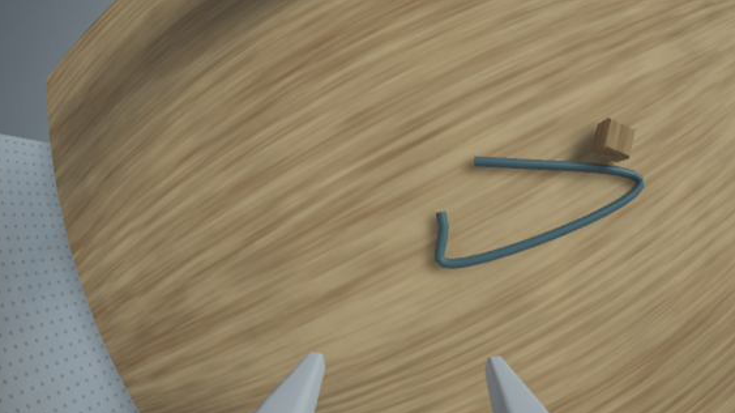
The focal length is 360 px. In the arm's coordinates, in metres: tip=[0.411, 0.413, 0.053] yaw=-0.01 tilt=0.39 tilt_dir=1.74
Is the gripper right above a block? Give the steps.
Block: pixel (612, 140)
Spot straight below the gripper: (415, 315)
Error right in the image ≈ 0.114 m
Error up in the image ≈ 0.106 m
Image right, in the arm's axes = (cos(yaw), sin(yaw)) = (cos(-0.01), sin(-0.01)) = (1.000, -0.010)
Image up, in the arm's axes = (-sin(yaw), cos(yaw)) = (0.010, 1.000)
Move = error right × image right + error up × image up = 0.114 × (1.000, -0.010) + 0.106 × (0.010, 1.000) = (0.115, 0.105) m
Target = tip + move = (0.411, 0.413) + (0.115, 0.105) = (0.526, 0.518) m
Length of the move = √(0.115² + 0.105²) = 0.156 m
Lined up (within 0.02 m)? 0.156 ≥ 0.02, so no
